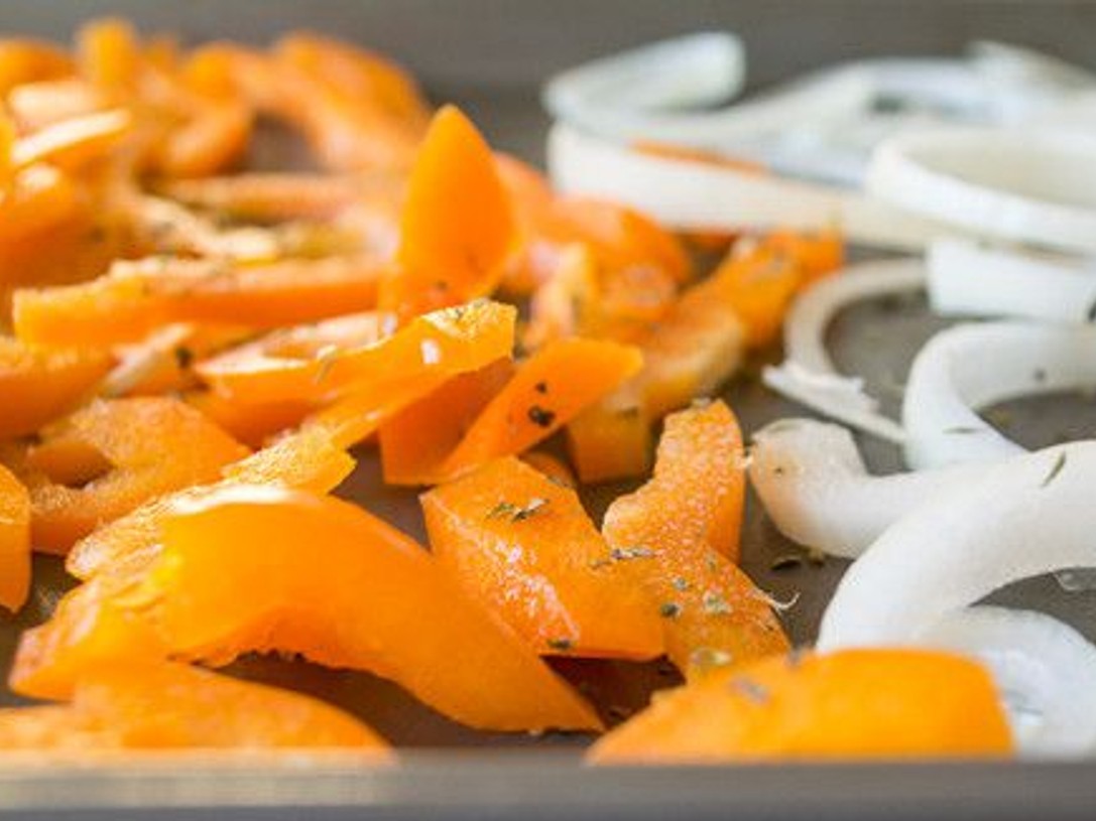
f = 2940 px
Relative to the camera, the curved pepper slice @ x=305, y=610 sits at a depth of 32.7 centimeters.
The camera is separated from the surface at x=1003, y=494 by 35.3 centimeters.
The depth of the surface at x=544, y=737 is 33.0 centimeters.
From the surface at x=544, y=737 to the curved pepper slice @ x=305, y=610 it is 3.0 centimeters.
